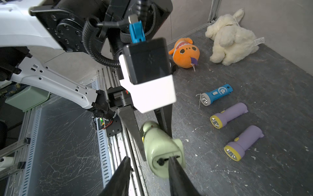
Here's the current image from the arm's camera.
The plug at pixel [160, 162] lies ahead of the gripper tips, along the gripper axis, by 9 mm.
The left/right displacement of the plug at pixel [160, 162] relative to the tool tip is 9 mm right.
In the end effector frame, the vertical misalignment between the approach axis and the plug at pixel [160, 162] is 14 mm down.
